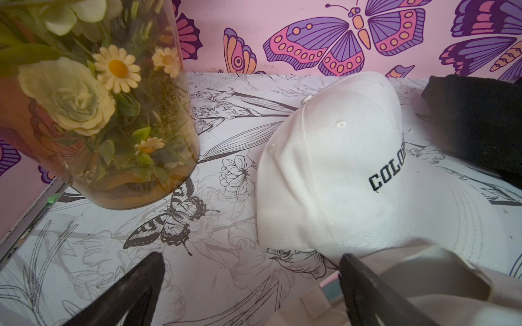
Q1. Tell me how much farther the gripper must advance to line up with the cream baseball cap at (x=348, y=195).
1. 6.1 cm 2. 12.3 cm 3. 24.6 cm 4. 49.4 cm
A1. 1

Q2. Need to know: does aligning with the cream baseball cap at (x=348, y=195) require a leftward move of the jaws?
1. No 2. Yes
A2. 1

